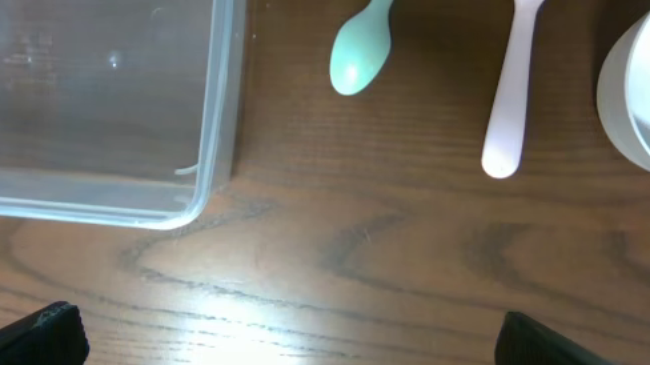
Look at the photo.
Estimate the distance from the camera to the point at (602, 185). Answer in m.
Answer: 0.279 m
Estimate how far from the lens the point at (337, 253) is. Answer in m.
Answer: 0.282 m
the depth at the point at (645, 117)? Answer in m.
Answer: 0.276 m
